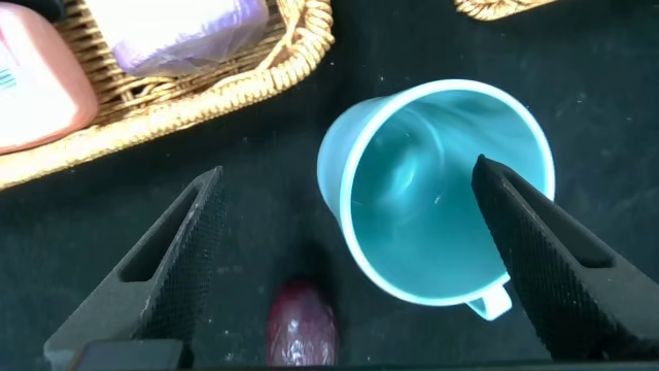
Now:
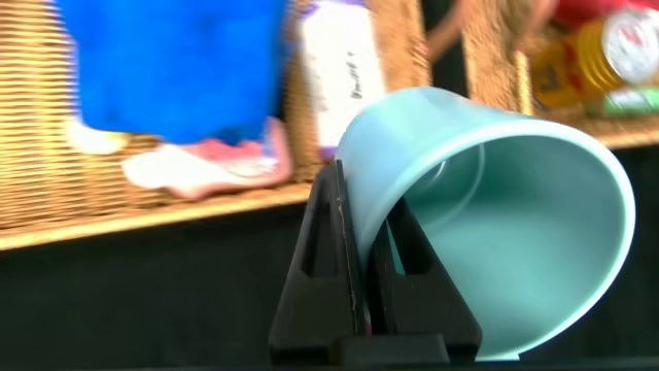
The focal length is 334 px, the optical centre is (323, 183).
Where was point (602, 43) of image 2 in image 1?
out of view
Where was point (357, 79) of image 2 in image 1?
out of view
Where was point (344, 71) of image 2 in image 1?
out of view
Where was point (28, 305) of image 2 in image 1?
out of view
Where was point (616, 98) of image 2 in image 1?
out of view
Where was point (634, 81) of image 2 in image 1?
out of view
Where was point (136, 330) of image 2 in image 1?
out of view
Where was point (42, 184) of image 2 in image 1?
out of view
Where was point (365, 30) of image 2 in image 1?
out of view
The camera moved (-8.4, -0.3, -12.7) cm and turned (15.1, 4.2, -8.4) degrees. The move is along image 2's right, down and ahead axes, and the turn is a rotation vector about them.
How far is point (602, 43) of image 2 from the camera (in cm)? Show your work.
Match in image 1: out of view, so can't triangulate
Depth by eye ≈ 26.9 cm
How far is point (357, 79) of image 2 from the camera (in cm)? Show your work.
Match in image 1: out of view, so can't triangulate
Depth by eye ≈ 24.8 cm
